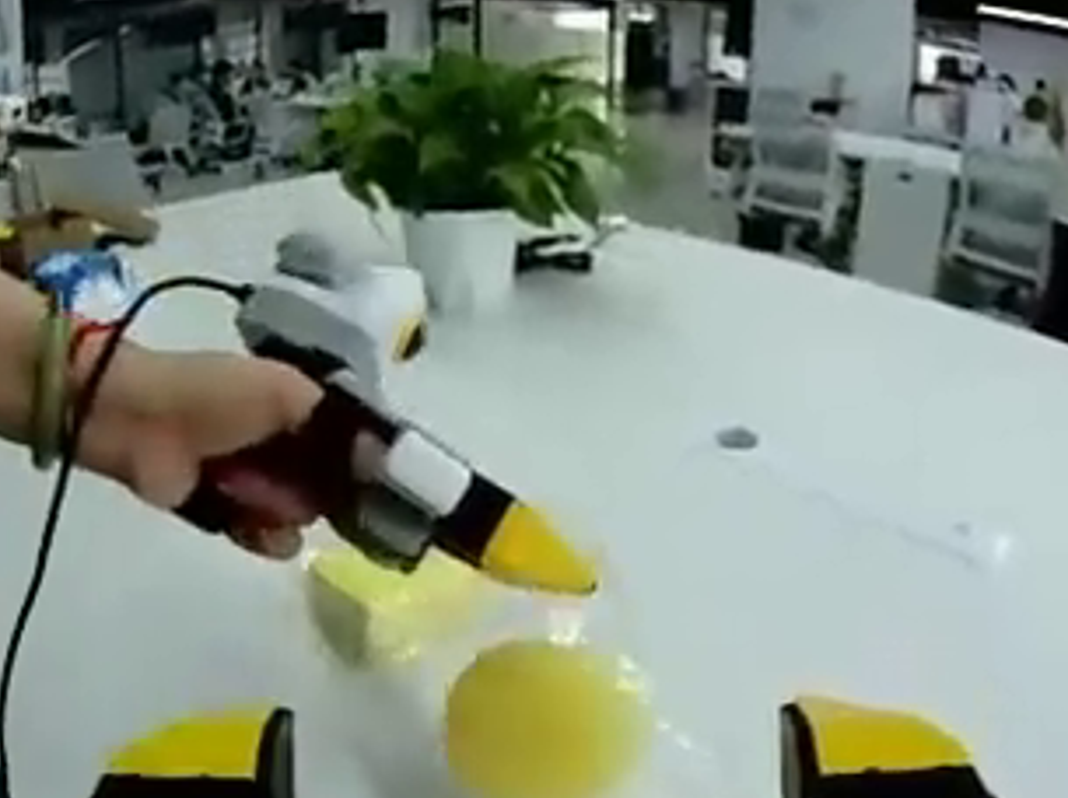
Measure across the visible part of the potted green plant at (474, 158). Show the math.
Physical size ≈ 28.1 cm
Opposite edges: (400, 215), (582, 77)
Apparent size = √((582 - 400)² + (215 - 77)²) = 228 px
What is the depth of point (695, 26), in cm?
521.3
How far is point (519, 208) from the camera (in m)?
0.84
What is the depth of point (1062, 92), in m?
2.02
